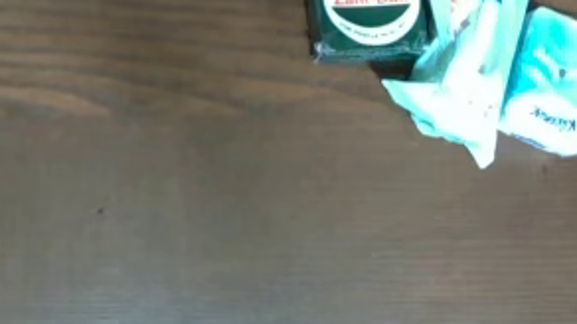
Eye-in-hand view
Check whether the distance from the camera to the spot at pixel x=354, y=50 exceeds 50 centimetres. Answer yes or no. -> no
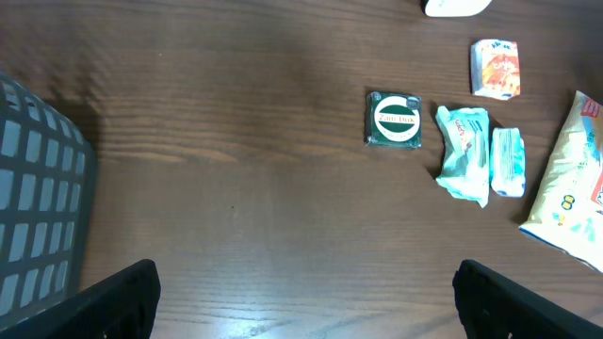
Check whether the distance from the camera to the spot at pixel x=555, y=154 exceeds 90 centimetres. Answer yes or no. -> no
